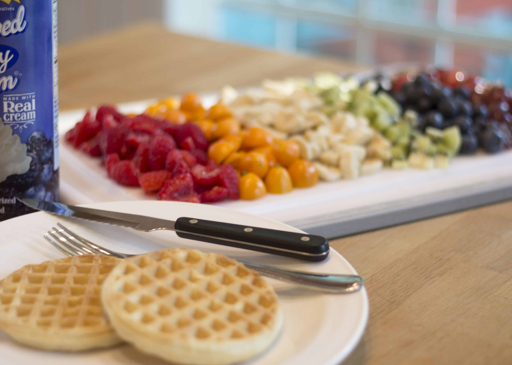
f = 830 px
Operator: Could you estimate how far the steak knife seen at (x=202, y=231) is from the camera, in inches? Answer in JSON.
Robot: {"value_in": 20}
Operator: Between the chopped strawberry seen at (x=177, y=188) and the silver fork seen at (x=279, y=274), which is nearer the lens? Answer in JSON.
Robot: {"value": "silver fork"}
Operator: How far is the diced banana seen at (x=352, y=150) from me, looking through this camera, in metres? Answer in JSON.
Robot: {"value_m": 0.69}
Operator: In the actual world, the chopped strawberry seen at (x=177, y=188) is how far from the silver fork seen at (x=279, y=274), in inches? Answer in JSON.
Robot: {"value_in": 7}
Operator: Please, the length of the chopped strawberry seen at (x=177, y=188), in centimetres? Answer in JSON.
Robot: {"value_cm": 3}
